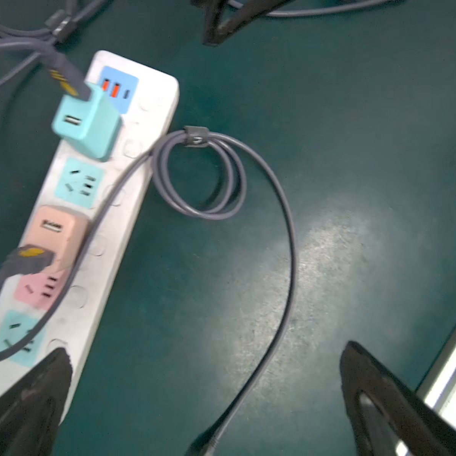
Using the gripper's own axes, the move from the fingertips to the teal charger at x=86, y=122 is 74 mm left, 65 mm up and 122 mm forward.
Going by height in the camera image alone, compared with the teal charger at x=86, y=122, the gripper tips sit lower.
